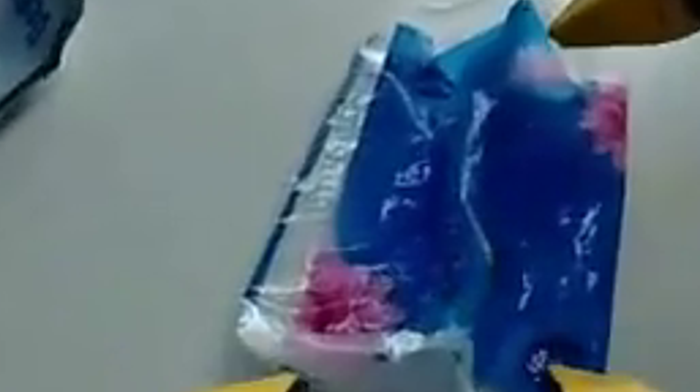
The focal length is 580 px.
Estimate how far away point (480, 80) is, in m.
0.193
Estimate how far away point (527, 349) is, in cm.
15.8
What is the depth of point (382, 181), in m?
0.183
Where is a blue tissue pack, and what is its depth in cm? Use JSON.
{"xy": [507, 249], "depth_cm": 17.4}
